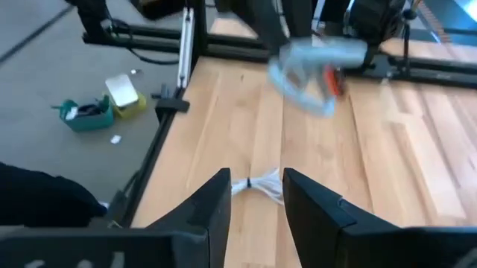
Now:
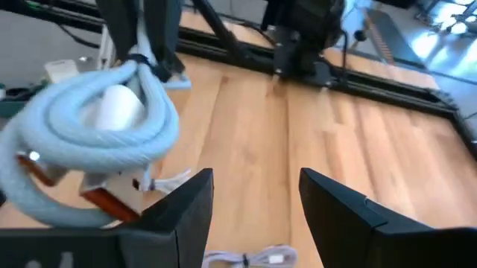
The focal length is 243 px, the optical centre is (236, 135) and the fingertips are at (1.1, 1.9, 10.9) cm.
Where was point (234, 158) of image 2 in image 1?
[310, 155]
